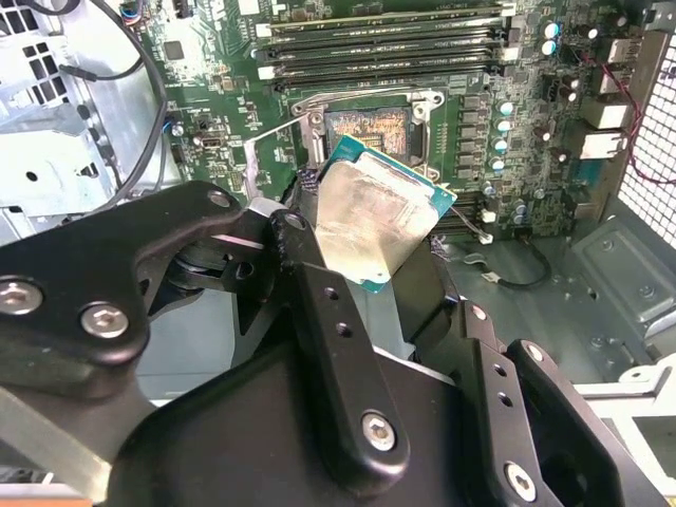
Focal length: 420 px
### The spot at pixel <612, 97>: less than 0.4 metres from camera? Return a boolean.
True

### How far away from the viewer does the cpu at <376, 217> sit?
141 millimetres.

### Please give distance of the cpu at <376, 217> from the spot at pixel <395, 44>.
168 millimetres.

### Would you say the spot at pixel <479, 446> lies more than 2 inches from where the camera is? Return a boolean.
True

